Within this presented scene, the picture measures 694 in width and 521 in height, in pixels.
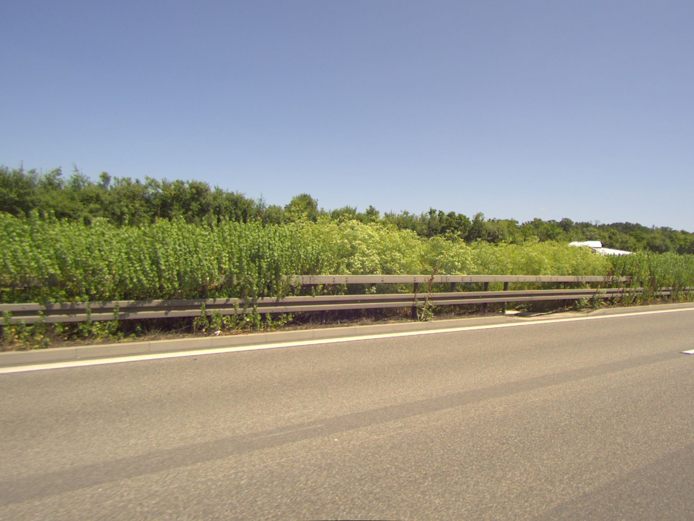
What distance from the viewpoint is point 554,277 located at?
13.9 m

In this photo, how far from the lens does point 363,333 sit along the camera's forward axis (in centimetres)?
881

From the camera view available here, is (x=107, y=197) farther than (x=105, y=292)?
Yes

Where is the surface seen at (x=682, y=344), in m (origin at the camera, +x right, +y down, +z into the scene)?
(6.53, 1.57, 8.16)

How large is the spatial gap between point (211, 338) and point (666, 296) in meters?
18.6

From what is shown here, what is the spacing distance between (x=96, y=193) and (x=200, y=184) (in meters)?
6.85

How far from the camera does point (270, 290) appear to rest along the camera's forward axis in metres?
8.71

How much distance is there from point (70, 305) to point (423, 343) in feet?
19.5

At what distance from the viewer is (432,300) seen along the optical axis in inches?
403

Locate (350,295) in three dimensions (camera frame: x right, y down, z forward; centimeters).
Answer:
(8, 76, 961)

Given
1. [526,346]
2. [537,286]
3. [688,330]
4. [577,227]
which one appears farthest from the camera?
[577,227]

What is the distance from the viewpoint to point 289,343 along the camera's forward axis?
301 inches

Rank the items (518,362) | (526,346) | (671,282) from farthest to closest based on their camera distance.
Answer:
(671,282) > (526,346) > (518,362)

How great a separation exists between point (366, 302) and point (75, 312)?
18.4ft

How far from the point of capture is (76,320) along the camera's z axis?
710 cm

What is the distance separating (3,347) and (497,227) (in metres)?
49.5

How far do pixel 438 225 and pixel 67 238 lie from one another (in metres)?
42.7

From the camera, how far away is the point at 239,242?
8.28m

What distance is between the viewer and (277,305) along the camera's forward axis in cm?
868

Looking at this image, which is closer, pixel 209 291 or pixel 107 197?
pixel 209 291

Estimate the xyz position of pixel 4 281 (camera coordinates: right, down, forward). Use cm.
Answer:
(-525, 31, 667)

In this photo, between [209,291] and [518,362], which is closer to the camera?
[518,362]

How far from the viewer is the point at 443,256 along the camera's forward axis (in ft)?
39.7
